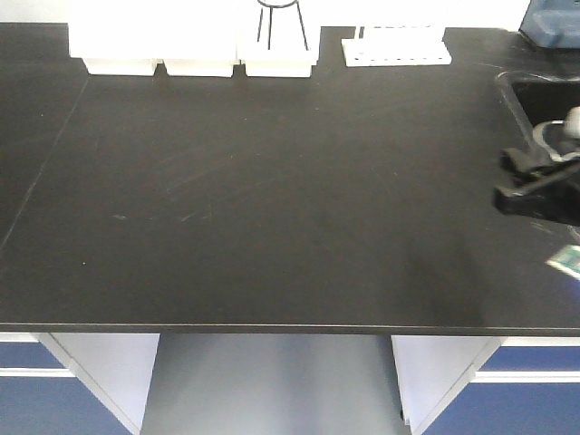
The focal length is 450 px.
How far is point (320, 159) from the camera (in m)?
0.757
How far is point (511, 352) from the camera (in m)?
0.674
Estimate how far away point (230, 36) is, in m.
0.845
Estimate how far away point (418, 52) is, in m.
0.952
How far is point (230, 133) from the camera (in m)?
0.800
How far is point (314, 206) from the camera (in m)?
0.686
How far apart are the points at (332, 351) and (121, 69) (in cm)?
94.8
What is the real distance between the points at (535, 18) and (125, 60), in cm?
86.8
